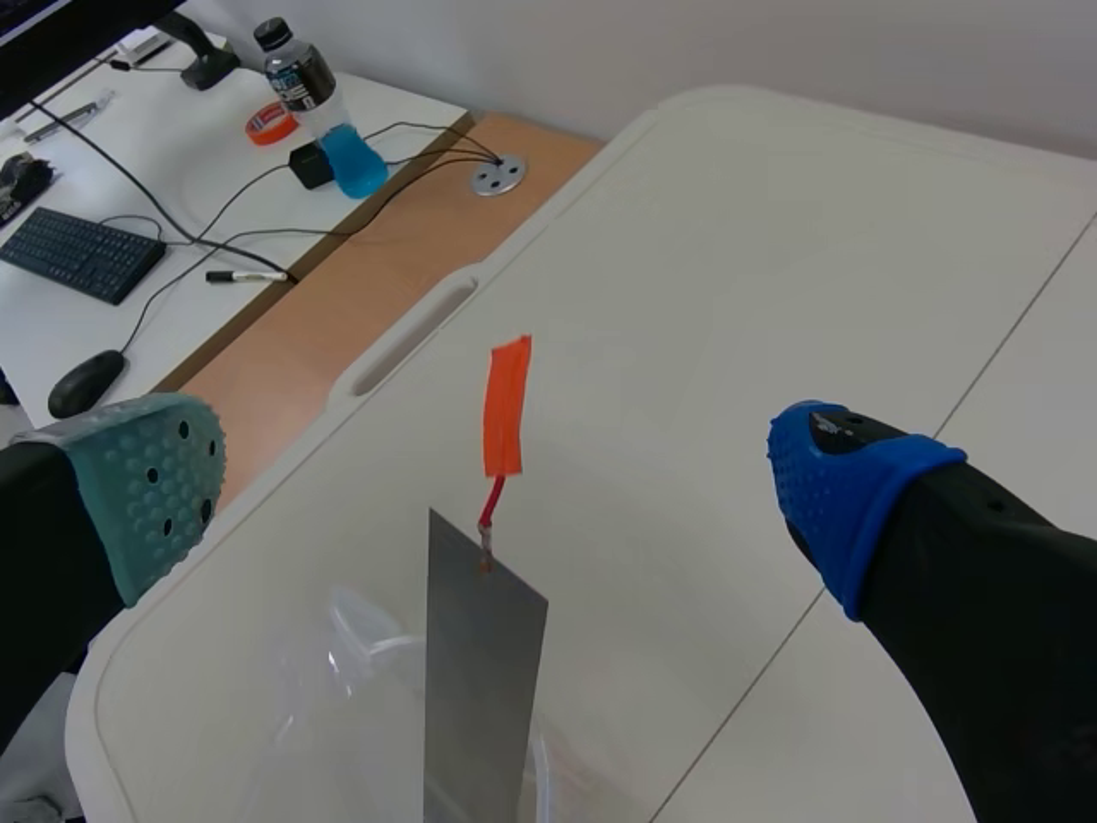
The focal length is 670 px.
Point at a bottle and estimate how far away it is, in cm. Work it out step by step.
Location: (299, 72)
Endpoints: (298, 120), (340, 93)
Size in pixels = √((340 - 298)² + (120 - 93)²) = 50 px
Real size ≈ 6.3 cm
Depth = focal length × real size / size in pixels = 670 × 6.3 / 50 = 84.4 cm
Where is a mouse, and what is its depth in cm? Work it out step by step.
Location: (86, 384)
Endpoints: (53, 415), (118, 351)
Size in pixels = √((118 - 53)² + (415 - 351)²) = 91 px
Real size ≈ 10.6 cm
Depth = focal length × real size / size in pixels = 670 × 10.6 / 91 = 78.0 cm
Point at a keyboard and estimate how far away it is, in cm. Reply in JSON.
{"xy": [100, 261], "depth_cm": 100.3}
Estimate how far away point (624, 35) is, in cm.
67.3
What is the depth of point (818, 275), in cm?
34.9
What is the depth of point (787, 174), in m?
0.395
